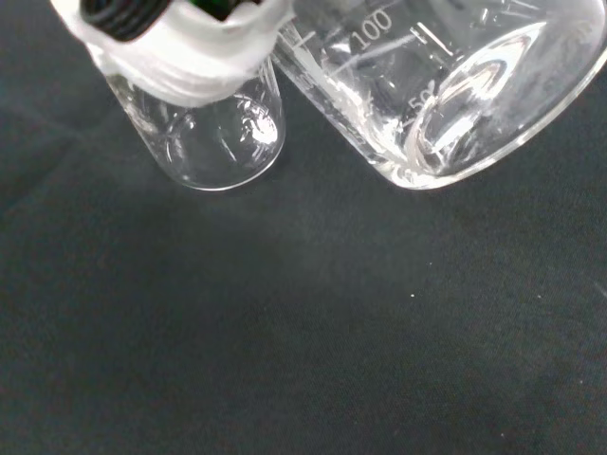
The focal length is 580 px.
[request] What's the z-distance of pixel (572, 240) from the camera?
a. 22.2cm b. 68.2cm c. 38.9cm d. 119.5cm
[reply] a
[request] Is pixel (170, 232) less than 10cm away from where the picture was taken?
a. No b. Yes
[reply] a
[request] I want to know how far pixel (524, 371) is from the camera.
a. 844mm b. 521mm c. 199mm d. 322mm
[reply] c
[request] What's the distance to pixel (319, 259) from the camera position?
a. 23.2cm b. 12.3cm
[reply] a
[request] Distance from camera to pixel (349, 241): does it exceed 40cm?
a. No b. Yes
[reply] a
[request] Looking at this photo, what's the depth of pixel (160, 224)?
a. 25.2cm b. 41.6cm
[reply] a
